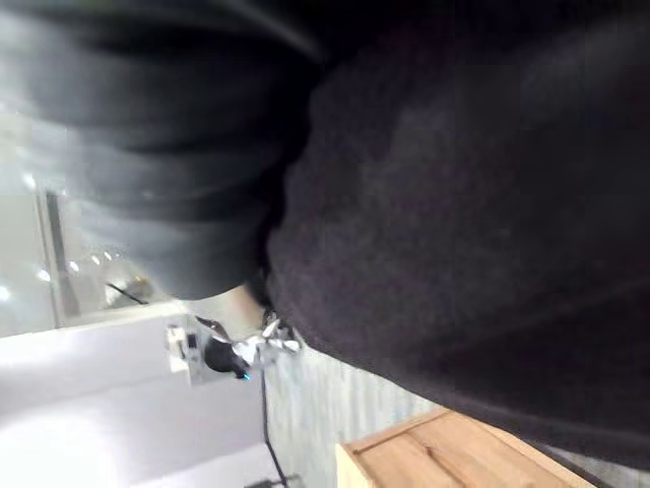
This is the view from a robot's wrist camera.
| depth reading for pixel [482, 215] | 0.09 m |
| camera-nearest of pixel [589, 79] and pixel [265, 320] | Pixel [589, 79] |
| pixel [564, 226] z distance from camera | 0.08 m |
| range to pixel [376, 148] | 0.07 m |
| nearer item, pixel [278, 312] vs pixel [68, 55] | Pixel [68, 55] |
